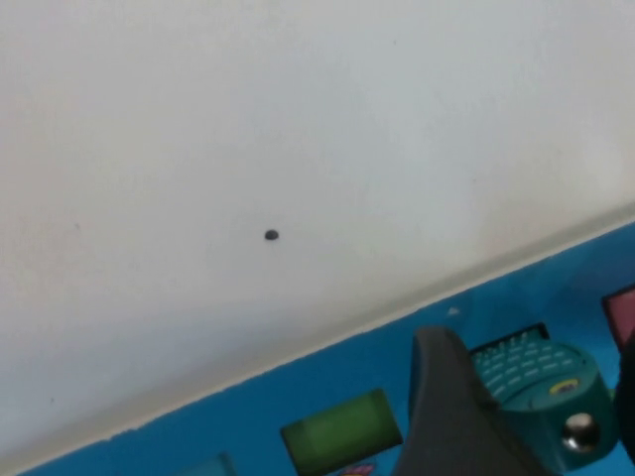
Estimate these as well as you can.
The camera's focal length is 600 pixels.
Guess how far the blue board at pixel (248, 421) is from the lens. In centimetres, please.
13.7 centimetres
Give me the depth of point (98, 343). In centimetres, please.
14.5 centimetres
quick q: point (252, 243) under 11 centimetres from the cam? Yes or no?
no
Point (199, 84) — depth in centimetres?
14.2 centimetres
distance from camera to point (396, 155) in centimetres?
14.4 centimetres
